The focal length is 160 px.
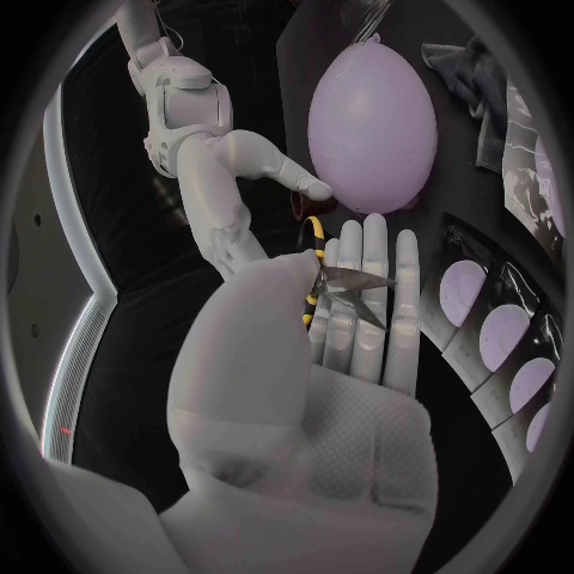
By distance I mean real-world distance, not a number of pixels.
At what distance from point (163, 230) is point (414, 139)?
1.462 metres

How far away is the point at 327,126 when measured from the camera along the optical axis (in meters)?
0.134

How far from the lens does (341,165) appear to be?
0.478 ft

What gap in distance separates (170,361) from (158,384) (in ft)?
0.358

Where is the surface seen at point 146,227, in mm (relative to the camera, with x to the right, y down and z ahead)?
(-1118, -379, 960)

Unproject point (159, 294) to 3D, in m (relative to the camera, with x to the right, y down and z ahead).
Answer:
(-0.950, 0.041, 0.979)

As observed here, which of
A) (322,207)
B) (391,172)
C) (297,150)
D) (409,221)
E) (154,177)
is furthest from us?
(154,177)

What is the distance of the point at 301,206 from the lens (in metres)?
0.387

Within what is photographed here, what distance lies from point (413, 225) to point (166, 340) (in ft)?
3.425

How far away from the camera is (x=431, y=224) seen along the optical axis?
0.178 m

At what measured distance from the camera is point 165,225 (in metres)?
1.020

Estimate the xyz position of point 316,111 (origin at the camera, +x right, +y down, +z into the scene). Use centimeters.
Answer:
(3.2, -15.9, 14.1)

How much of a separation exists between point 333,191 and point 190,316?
877 millimetres

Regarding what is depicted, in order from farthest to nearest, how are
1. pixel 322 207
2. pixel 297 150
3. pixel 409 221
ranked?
1. pixel 297 150
2. pixel 322 207
3. pixel 409 221

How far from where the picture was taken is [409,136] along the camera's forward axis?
99 mm

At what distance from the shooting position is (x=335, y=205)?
40.5 centimetres

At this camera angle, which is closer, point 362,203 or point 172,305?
point 362,203

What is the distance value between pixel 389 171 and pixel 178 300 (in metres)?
1.114

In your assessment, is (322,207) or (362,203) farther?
(322,207)

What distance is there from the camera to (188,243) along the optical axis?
115.6 cm

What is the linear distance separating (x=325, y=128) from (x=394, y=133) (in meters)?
0.069

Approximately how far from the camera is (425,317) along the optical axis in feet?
0.709

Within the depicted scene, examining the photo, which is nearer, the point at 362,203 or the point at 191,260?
the point at 362,203
